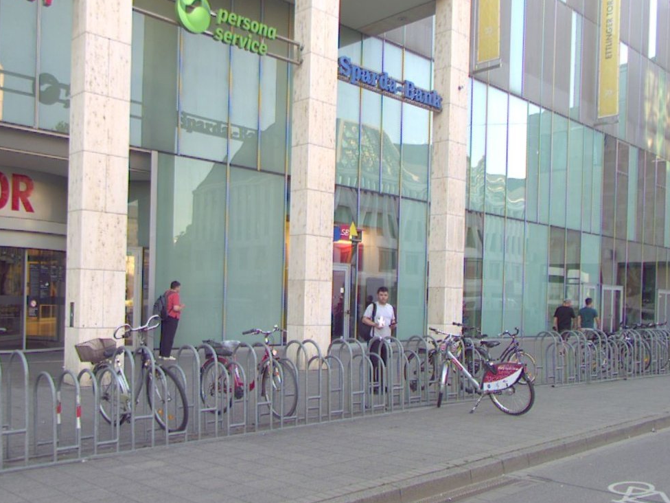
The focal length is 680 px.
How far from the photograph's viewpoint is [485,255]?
83.9 feet

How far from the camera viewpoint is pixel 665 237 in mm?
43814

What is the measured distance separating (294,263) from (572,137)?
1991cm

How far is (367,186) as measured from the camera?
20.9m

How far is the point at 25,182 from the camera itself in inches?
589

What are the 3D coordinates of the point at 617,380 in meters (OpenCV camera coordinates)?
(5.34, 2.40, 13.86)

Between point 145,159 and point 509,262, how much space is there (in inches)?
623

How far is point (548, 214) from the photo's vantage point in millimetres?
29085

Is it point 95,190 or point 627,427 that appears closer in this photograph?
point 627,427

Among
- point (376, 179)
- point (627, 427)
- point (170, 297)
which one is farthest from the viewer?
point (376, 179)

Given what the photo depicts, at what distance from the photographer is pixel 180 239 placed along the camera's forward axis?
51.7 ft

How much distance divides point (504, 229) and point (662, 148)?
16.1m

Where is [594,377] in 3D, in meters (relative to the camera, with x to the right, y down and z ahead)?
(4.93, 2.36, 13.86)

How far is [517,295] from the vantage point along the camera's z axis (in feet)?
89.7

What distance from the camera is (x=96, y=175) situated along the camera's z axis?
34.8 feet

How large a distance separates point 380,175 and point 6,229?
36.4 ft

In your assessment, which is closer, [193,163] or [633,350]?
[633,350]

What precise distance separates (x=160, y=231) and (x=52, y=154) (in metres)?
2.88

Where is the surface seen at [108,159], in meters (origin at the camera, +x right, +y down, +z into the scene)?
(-3.68, -1.45, 10.81)

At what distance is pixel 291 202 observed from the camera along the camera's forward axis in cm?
1446

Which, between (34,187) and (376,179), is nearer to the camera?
(34,187)

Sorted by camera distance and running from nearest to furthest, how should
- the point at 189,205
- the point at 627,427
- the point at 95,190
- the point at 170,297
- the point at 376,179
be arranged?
the point at 627,427, the point at 95,190, the point at 170,297, the point at 189,205, the point at 376,179

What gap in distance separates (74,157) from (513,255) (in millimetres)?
19723
